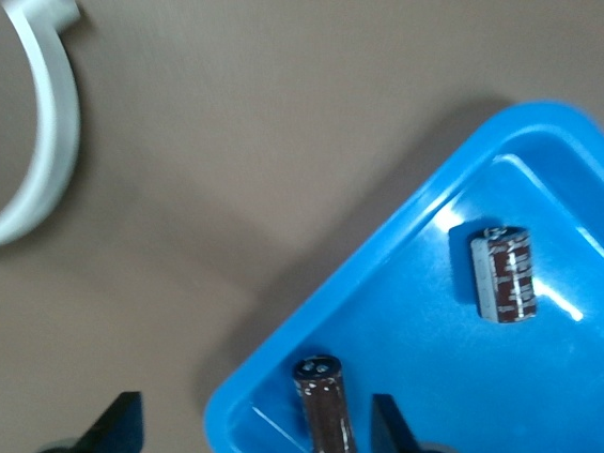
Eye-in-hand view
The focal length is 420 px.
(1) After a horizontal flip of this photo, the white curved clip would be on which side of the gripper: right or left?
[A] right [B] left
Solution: A
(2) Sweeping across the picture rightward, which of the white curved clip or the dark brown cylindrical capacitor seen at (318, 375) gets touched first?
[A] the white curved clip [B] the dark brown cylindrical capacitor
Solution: A
